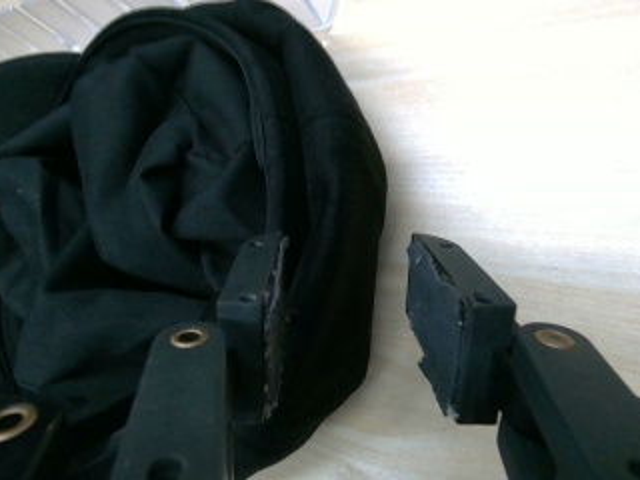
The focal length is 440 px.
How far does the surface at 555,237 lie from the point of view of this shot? 14.6 centimetres
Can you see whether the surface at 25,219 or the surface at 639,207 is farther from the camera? the surface at 25,219
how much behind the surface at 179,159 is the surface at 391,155 2.6 centimetres
